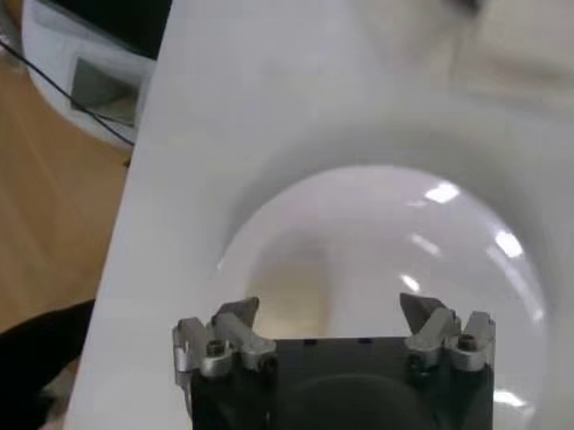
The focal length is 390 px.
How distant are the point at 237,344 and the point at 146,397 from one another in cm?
30.2

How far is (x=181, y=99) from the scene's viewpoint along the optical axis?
0.396 meters

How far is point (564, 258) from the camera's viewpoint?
1.135ft

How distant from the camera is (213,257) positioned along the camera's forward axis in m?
0.393

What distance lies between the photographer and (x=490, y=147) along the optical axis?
35.5cm

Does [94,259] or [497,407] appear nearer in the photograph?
[497,407]

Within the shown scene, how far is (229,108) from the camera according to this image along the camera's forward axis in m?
0.390

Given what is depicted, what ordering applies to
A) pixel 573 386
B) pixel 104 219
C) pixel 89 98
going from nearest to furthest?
pixel 573 386
pixel 89 98
pixel 104 219

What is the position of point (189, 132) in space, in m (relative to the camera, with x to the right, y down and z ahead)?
(-0.096, -0.082, 0.395)

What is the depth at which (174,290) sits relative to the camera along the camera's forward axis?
39.8 centimetres

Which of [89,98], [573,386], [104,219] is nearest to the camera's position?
[573,386]

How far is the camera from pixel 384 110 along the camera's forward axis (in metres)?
0.369

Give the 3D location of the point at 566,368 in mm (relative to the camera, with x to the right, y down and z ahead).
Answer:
(272, 149, 346)

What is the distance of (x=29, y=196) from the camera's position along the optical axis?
1.241 metres

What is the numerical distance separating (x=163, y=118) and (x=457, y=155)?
0.293 meters

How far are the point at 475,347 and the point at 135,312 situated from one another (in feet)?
1.143

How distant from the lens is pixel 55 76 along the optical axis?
0.961m

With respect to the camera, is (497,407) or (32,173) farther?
(32,173)

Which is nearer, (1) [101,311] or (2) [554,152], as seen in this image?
(2) [554,152]

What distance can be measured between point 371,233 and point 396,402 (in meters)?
0.250

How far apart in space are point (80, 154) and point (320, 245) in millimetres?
1095

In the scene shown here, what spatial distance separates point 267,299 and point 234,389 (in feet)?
0.796

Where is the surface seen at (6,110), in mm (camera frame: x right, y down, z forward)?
(-844, -315, 1239)
